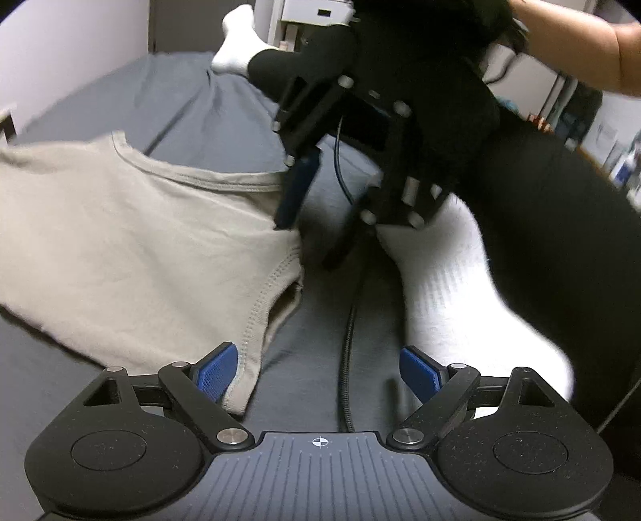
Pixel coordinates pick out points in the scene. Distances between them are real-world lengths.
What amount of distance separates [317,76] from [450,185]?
0.349 feet

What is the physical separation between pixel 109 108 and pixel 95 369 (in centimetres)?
38.6

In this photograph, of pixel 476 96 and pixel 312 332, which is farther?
pixel 312 332

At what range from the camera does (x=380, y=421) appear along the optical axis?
0.17 meters

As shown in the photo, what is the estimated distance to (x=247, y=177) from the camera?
0.23m

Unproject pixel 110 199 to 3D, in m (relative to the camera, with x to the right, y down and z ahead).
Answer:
(-0.174, -0.064, 0.200)

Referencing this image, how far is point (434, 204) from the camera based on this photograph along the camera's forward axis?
0.15 m

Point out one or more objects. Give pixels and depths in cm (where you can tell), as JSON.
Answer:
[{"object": "grey bed sheet", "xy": [180, 100], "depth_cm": 34.5}, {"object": "black cable", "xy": [348, 341]}, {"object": "beige T-shirt", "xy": [132, 240], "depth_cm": 18.5}]

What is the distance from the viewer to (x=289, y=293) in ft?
0.68

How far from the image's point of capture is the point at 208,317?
0.17 m

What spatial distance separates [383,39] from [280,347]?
0.653ft

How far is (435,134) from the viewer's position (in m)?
0.13

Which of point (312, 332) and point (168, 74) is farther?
point (168, 74)

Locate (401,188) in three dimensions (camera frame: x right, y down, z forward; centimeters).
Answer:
(4.6, -5.0, 15.9)

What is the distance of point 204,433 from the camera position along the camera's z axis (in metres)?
0.06

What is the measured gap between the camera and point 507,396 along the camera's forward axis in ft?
0.23

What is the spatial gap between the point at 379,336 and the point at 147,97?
17.93 inches

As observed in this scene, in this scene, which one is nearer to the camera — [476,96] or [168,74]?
[476,96]
